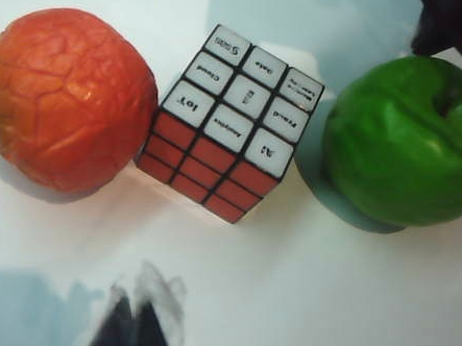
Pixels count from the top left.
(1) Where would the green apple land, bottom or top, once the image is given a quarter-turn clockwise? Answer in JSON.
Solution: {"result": "bottom"}
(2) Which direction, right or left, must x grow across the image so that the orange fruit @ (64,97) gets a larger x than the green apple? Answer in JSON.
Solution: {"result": "left"}
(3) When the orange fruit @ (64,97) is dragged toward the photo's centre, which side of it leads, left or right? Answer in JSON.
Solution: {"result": "right"}
